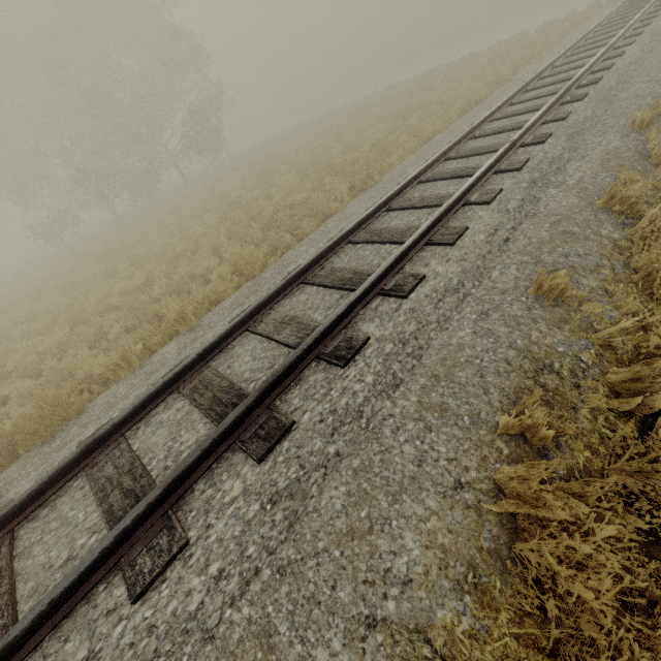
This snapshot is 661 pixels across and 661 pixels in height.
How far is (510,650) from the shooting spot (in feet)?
6.33

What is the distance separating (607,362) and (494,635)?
2398 millimetres

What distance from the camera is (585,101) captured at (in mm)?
7172

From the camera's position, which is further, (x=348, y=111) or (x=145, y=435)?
(x=348, y=111)

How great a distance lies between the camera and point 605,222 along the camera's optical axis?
4.09 meters

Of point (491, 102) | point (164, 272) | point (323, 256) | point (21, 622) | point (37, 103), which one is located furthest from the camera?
point (37, 103)

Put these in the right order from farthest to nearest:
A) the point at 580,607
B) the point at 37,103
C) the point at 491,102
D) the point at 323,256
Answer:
the point at 37,103 > the point at 491,102 > the point at 323,256 > the point at 580,607

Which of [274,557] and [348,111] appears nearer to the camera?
[274,557]

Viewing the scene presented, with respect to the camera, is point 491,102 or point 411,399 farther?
point 491,102

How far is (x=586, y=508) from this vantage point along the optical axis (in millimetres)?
2150

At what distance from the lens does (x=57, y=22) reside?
20109 millimetres

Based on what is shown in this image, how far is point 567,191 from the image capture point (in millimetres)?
4855

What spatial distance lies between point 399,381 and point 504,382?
3.01ft

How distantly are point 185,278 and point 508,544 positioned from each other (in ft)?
29.0

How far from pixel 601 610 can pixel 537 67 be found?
16.7 metres

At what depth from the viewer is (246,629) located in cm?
213

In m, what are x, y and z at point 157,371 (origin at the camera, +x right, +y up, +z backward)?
(-2.74, -0.65, -5.23)

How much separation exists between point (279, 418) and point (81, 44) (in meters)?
30.9

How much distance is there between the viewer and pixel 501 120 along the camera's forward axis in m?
8.43

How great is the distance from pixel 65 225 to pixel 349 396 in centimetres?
3073

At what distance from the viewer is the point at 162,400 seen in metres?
4.14

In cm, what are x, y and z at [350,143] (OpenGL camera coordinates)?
(88, 819, -1444)
